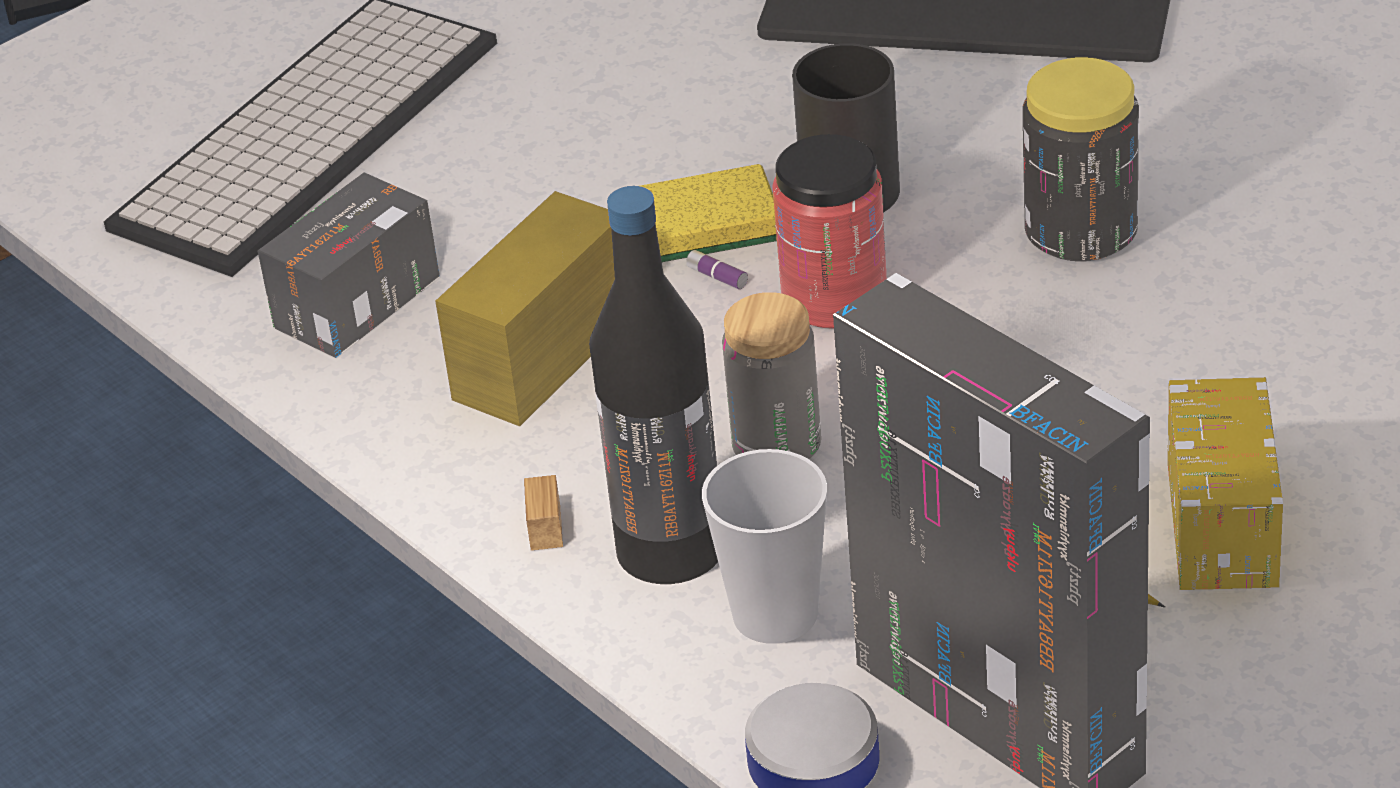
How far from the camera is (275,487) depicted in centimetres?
336.5

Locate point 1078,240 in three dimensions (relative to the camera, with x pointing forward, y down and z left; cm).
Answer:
(248.2, -11.5, -28.5)

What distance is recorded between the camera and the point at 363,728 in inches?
121.68

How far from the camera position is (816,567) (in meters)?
2.183

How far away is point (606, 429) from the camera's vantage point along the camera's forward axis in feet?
7.207

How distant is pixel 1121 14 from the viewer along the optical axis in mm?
2731

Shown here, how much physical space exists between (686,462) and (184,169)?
0.652 metres

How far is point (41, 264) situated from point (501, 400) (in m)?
0.453

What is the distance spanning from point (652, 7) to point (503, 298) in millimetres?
527

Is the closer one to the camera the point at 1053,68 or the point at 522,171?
the point at 1053,68

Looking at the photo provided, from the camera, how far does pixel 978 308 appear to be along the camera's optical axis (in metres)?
2.468

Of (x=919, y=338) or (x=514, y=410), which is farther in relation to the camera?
(x=514, y=410)

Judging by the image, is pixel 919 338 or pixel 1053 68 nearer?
pixel 919 338

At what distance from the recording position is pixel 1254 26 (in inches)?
107.21

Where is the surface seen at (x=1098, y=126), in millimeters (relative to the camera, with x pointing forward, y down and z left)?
(2420, -196, -292)

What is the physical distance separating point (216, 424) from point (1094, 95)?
4.317 ft

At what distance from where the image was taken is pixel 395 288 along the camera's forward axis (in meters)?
2.509
